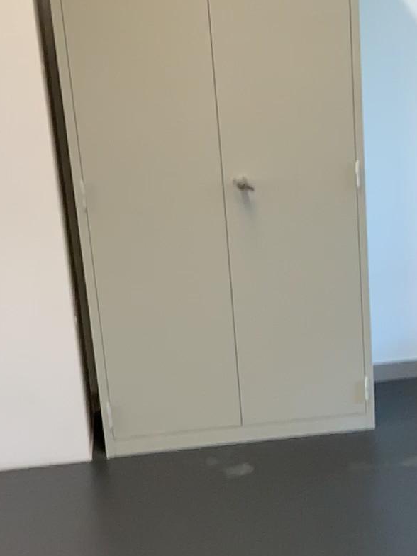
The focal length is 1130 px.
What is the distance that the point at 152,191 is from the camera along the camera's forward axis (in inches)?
154

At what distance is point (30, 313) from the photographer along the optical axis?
399 centimetres

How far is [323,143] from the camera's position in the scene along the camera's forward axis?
3.90 m

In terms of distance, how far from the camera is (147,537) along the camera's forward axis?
3.46 m

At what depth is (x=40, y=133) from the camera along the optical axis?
3.88m

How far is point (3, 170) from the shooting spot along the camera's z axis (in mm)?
3872

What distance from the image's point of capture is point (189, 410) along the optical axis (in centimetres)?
412

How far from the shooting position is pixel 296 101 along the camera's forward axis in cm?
387

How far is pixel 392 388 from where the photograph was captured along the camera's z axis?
463 centimetres
